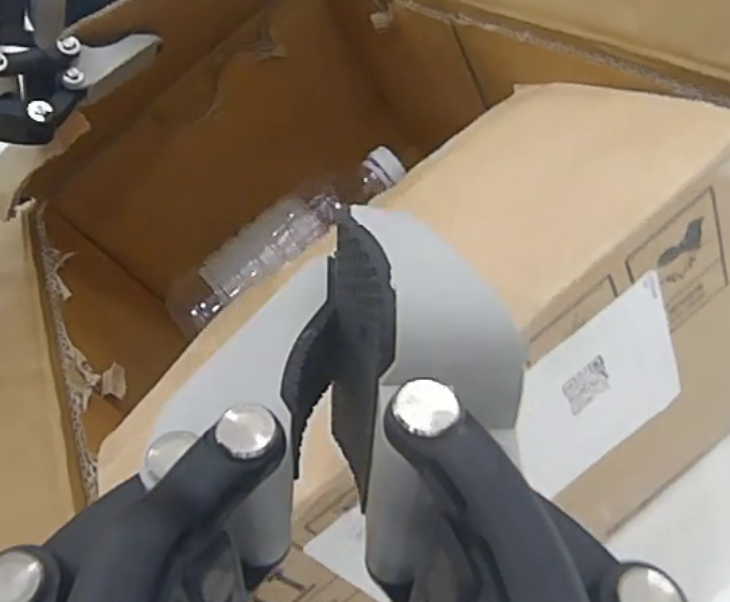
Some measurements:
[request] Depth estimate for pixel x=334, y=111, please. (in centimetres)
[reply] 42.8
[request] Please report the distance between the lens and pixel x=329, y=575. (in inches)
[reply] 7.6
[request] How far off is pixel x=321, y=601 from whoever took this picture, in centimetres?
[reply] 19.8
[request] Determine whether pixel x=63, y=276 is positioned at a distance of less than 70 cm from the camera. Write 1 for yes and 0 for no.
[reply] 1
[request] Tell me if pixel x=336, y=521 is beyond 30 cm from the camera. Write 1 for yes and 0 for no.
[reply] 0
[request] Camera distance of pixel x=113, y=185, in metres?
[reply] 0.396
